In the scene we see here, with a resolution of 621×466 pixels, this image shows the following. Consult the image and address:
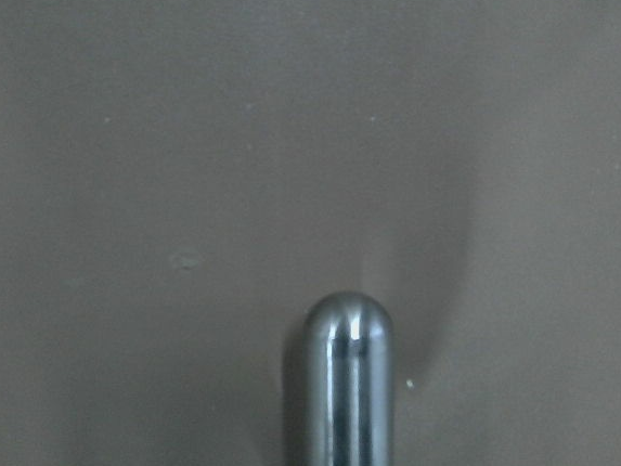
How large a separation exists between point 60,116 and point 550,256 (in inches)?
6.06

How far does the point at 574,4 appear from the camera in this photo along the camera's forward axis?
0.485ft

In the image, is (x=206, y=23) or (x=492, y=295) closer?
(x=206, y=23)

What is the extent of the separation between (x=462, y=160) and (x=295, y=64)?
0.189ft

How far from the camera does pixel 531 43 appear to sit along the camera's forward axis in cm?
14.9

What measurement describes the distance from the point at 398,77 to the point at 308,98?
0.027 meters

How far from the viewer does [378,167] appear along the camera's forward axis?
151 millimetres

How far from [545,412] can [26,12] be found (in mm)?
202

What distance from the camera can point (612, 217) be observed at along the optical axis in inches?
6.36

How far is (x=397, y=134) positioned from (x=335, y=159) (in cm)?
2.0

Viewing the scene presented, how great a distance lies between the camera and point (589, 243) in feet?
0.533

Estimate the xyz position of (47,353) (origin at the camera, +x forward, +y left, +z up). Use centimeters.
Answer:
(15.1, 8.0, -3.7)

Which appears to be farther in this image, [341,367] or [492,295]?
[492,295]

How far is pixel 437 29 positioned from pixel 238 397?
0.413 ft

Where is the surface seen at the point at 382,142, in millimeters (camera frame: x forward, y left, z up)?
(149, -21, 27)

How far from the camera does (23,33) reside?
0.441 feet

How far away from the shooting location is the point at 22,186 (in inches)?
5.58

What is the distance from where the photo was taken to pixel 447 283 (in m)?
0.160

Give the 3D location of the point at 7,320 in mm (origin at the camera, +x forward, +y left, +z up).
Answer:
(148, 91, -26)

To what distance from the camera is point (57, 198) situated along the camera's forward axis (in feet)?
0.470
